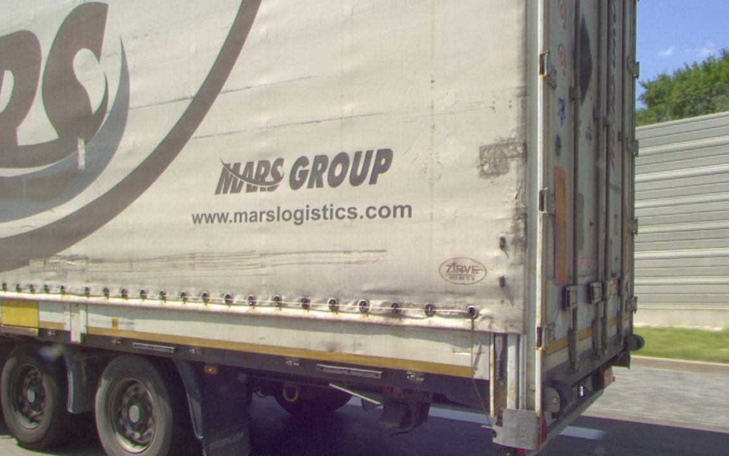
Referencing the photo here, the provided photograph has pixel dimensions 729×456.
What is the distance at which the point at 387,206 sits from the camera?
129 inches

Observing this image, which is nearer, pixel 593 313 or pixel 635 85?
pixel 593 313

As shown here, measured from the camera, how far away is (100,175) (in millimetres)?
4550

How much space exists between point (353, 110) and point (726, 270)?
425 inches

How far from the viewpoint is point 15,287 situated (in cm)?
508

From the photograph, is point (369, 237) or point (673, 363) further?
point (673, 363)

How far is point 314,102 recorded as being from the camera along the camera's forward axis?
3575 mm

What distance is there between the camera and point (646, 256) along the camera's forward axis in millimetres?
3563

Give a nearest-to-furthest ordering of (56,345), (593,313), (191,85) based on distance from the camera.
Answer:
(593,313)
(191,85)
(56,345)

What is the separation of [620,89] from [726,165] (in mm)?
10421

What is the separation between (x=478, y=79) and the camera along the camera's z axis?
9.98ft

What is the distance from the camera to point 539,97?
2.88m

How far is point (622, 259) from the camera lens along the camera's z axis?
2.90m

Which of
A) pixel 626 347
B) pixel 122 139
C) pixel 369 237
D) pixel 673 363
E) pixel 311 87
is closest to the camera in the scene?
pixel 626 347

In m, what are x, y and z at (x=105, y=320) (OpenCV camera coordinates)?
(-1.86, 0.64, 4.49)

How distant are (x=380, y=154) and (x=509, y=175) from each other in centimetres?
70

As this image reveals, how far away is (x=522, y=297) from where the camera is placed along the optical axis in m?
2.88

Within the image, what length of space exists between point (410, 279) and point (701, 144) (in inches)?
428

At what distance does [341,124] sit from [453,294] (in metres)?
1.11

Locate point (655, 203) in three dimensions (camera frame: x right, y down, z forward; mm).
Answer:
(1698, -137, 3650)

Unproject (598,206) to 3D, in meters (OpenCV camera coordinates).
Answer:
(1.03, -0.09, 2.75)

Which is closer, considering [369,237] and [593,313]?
[593,313]

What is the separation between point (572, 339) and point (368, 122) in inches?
58.6
